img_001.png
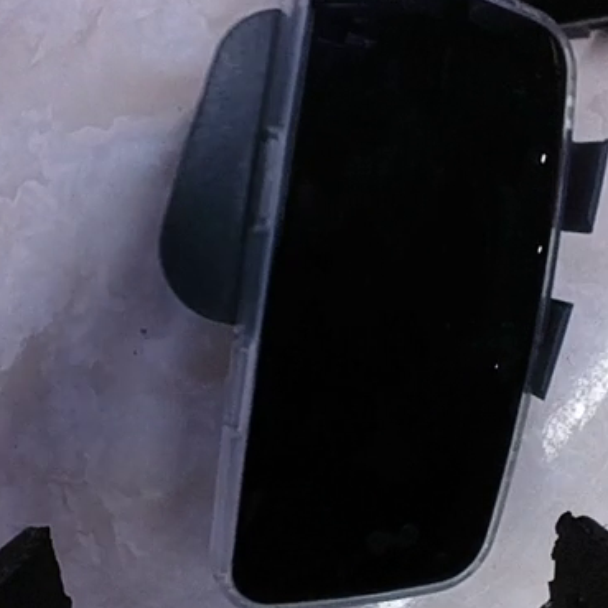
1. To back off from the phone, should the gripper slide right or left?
left
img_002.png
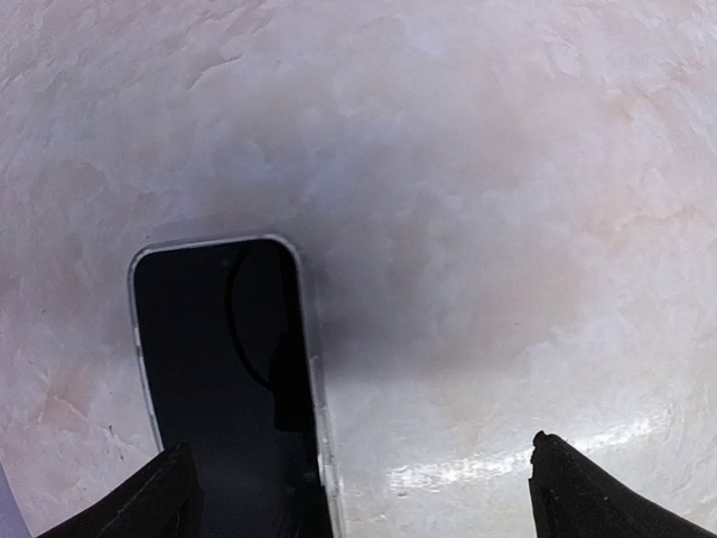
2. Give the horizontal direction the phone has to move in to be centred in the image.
right
